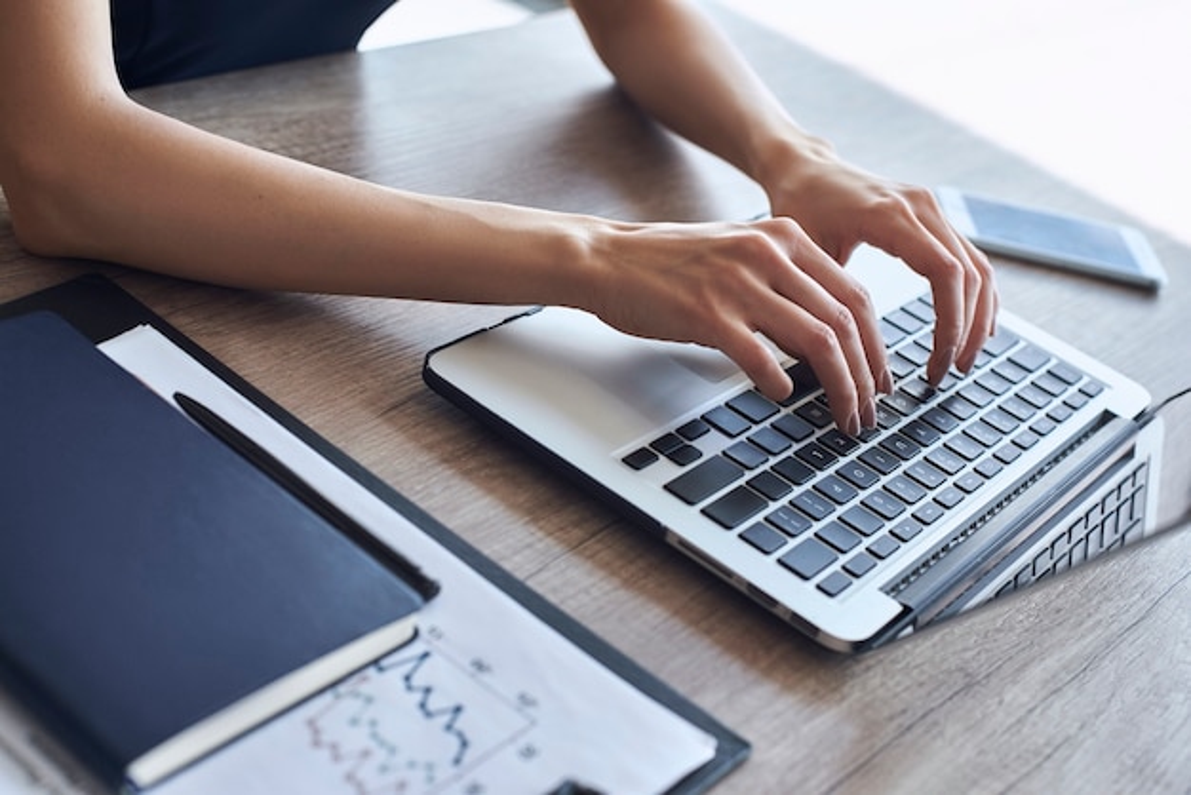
<question>What depth would a depth sensor at the camera report for the smartphone?
1. 1715 mm 2. 516 mm 3. 941 mm 4. 3126 mm</question>
<answer>3</answer>
